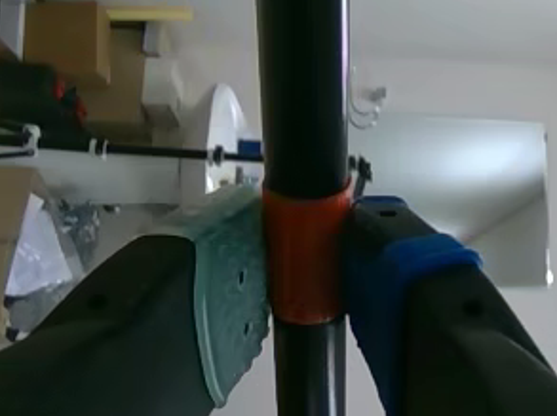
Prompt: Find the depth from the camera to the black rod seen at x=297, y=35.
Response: About 10 cm

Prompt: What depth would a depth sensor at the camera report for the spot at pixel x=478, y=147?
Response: About 268 cm

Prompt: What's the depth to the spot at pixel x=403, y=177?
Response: About 267 cm

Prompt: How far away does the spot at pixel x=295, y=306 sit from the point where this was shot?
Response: About 12 cm

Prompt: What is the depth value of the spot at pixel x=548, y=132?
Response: About 266 cm

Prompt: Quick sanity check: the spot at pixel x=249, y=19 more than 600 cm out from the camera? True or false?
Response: False

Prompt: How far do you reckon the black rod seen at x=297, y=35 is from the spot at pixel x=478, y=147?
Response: About 269 cm

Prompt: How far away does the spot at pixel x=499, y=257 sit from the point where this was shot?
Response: About 262 cm

